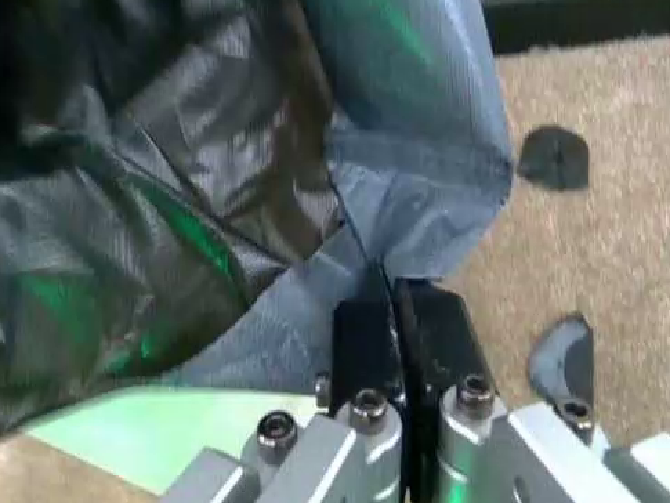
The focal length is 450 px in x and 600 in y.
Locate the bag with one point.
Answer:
[152,221]

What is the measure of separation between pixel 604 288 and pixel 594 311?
2.0 cm

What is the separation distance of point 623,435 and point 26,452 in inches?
18.54

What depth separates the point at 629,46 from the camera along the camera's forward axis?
0.465 meters

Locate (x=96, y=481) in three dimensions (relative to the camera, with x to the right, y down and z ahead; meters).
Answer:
(-0.190, 0.137, 0.353)

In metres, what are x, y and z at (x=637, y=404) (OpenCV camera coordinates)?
(0.222, 0.084, 0.324)

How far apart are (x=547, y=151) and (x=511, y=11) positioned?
115 millimetres

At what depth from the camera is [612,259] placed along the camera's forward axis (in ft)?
1.240

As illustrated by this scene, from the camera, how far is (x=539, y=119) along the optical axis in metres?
0.451

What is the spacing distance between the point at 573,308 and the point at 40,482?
17.53 inches

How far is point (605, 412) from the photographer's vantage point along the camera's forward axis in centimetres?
32.3

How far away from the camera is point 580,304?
36.4 cm

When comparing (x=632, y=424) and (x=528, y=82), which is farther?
(x=528, y=82)

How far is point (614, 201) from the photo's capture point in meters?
0.401

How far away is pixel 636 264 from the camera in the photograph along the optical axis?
1.221 feet

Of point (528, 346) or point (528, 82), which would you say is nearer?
point (528, 346)

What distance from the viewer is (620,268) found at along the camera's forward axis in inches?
14.68
